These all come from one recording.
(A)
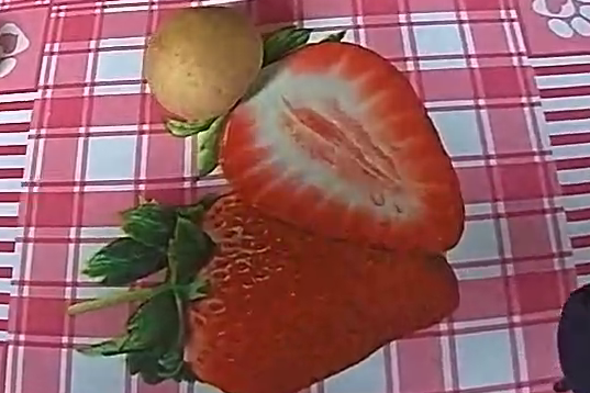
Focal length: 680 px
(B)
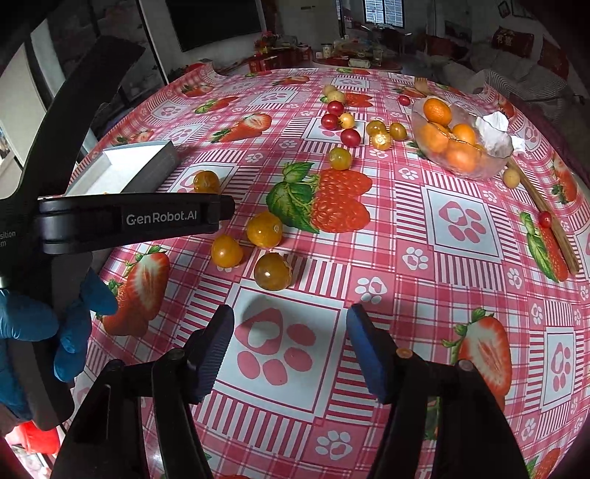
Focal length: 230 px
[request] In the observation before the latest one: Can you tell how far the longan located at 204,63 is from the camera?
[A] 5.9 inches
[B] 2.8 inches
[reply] [A] 5.9 inches
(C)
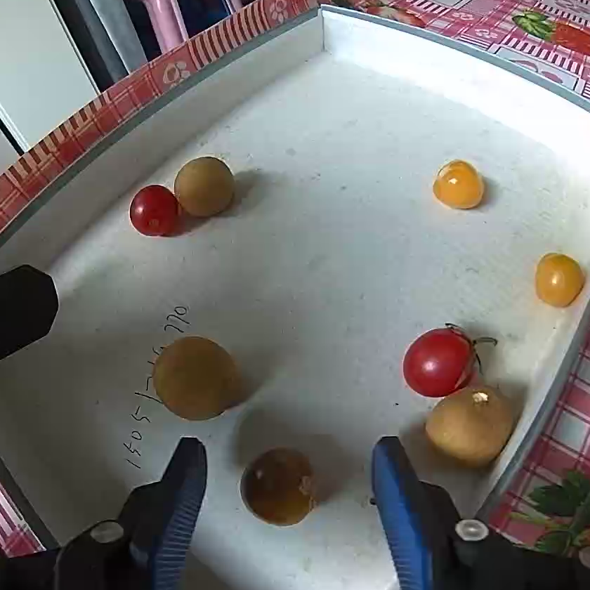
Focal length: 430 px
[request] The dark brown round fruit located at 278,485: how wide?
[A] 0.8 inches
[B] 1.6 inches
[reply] [A] 0.8 inches
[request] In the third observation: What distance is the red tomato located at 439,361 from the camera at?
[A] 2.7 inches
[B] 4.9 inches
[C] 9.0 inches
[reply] [B] 4.9 inches
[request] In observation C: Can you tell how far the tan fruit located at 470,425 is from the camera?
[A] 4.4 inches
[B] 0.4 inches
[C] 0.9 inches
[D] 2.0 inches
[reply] [A] 4.4 inches
